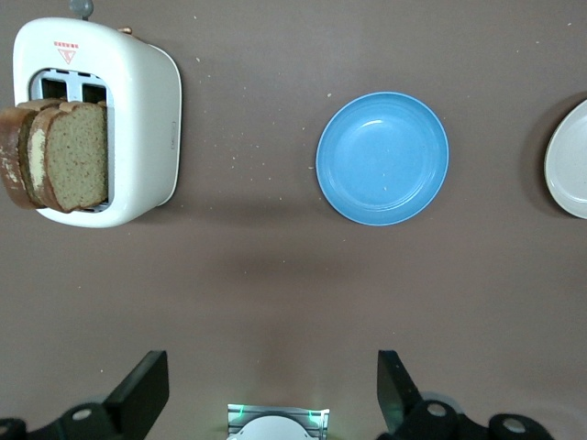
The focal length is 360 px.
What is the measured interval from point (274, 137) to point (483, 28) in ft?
1.10

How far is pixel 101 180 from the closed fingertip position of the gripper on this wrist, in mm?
335

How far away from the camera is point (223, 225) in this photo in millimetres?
583

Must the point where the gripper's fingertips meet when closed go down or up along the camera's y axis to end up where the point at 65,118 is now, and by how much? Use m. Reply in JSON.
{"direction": "up", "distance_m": 0.162}

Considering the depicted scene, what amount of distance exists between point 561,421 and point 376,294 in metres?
0.47

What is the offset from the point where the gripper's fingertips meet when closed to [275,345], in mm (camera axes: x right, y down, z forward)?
(-28, 159, 484)

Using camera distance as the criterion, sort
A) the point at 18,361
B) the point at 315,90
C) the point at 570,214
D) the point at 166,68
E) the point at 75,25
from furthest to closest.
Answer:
1. the point at 18,361
2. the point at 570,214
3. the point at 315,90
4. the point at 166,68
5. the point at 75,25

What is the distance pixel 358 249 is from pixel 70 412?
0.52 metres

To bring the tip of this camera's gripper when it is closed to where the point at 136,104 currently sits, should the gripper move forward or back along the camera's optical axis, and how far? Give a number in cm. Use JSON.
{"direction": "forward", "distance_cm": 21.8}

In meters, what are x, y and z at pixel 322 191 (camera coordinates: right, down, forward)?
(0.041, -0.052, 0.566)

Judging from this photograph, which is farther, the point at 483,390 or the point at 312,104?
the point at 483,390

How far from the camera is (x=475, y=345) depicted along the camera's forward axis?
649mm

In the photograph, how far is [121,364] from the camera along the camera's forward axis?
2.161ft

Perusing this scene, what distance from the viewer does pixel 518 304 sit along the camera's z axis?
2.054 feet

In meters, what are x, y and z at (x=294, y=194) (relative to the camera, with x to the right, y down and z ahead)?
(-0.003, -0.047, 0.568)

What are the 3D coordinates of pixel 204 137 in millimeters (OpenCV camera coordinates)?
(-140, -132, 542)

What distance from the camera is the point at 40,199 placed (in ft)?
1.12

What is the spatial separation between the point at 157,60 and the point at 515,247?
61.5 centimetres

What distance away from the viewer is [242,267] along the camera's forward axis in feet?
1.98

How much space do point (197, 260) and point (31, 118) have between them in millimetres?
325

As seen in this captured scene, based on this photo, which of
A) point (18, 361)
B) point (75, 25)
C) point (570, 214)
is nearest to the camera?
point (75, 25)

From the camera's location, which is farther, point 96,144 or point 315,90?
point 315,90

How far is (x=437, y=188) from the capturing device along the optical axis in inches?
21.28

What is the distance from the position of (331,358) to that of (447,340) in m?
0.21

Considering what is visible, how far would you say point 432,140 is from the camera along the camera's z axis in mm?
532

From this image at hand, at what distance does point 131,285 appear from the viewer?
61.3cm

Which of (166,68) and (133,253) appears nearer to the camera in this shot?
(166,68)
